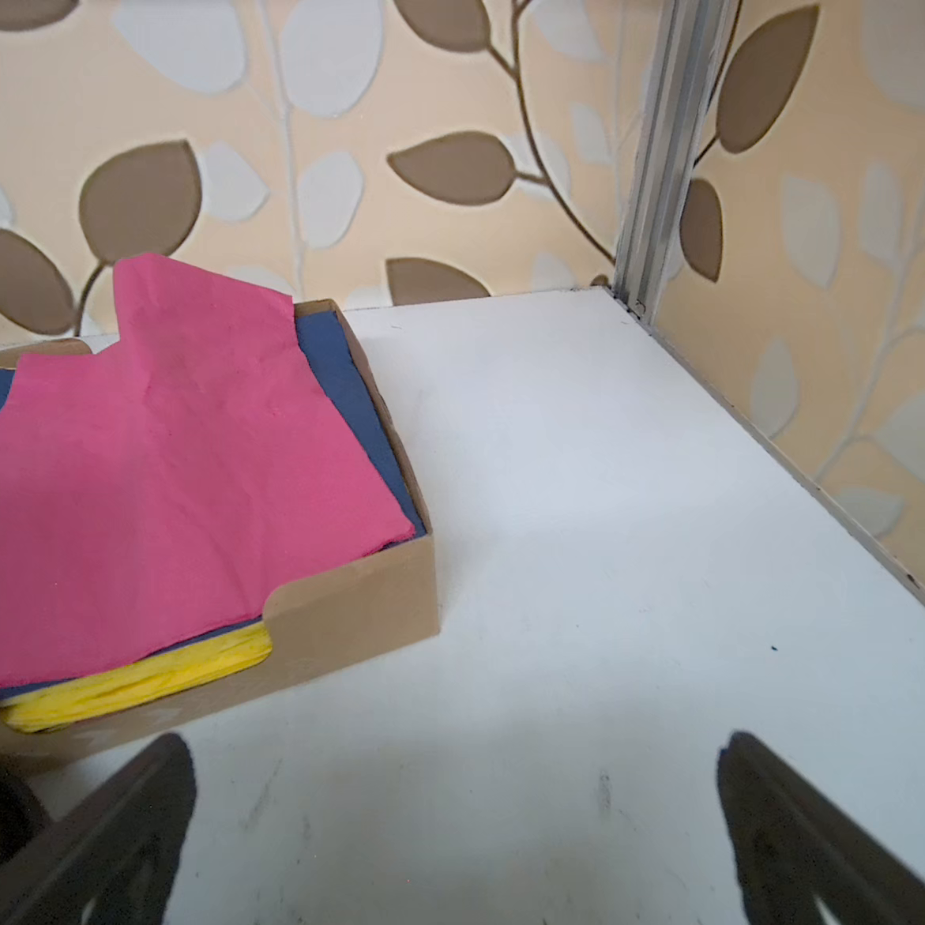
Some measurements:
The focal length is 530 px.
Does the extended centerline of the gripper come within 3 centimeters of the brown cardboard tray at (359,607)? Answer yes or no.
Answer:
No
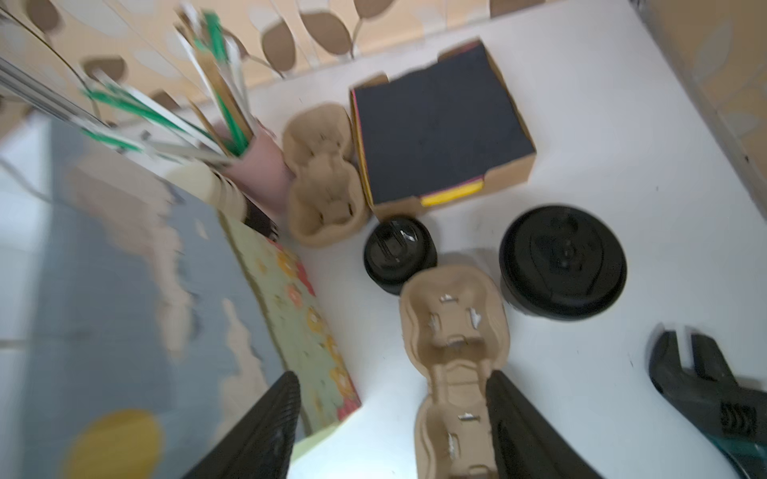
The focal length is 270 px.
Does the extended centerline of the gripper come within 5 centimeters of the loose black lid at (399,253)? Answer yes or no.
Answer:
No
